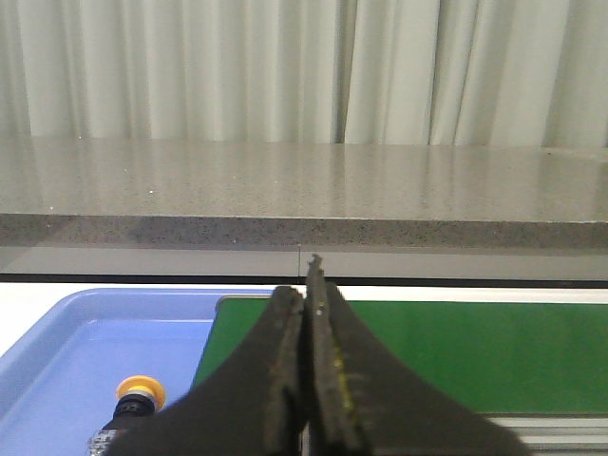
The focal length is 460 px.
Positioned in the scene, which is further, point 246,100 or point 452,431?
point 246,100

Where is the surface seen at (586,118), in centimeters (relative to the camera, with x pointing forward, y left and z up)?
(110.8, -66.4, 20.9)

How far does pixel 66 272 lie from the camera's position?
24.62 inches

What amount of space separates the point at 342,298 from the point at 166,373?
15.06 inches

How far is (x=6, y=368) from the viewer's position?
15.55 inches

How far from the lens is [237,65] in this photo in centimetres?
109.3

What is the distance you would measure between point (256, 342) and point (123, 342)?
0.45m

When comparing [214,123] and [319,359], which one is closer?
[319,359]

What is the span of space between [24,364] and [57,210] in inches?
9.68

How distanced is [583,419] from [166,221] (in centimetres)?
47.9

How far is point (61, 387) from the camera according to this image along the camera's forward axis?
41.8cm

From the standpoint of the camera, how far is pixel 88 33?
1.05 m

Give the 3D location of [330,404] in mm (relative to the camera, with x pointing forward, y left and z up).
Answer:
(72, -4, -30)

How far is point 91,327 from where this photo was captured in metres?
0.51

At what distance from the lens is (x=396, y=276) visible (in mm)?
628

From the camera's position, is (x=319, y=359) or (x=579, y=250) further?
(x=579, y=250)

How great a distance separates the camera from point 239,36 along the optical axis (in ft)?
3.50
